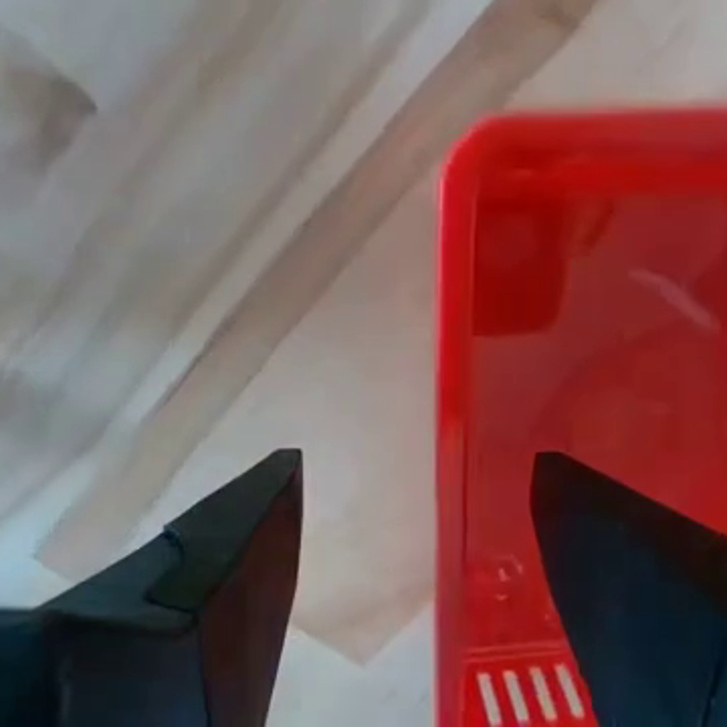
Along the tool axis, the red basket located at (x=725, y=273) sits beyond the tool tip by 5.0 centimeters.
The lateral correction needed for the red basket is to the right.
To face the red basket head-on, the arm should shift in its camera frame up.
